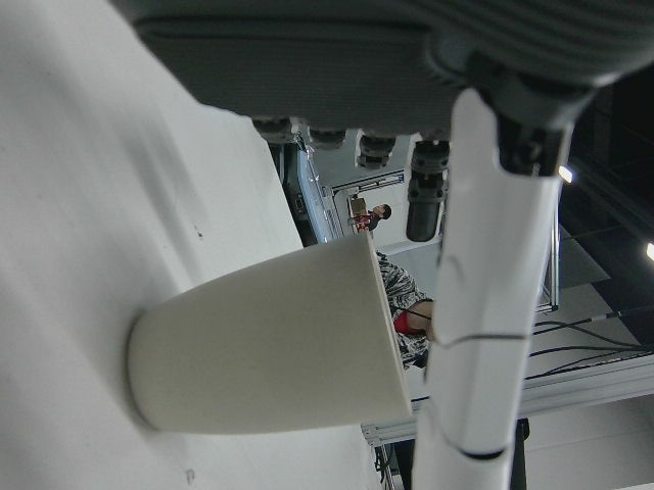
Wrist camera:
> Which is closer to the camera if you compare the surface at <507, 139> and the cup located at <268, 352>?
the surface at <507, 139>
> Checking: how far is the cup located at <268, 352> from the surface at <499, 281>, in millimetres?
107 millimetres
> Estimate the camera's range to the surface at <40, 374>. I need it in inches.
5.7 inches
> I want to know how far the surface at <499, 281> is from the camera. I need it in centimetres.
7.8 centimetres
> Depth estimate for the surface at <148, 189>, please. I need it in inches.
9.6 inches
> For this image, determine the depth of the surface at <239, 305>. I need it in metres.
0.179 metres
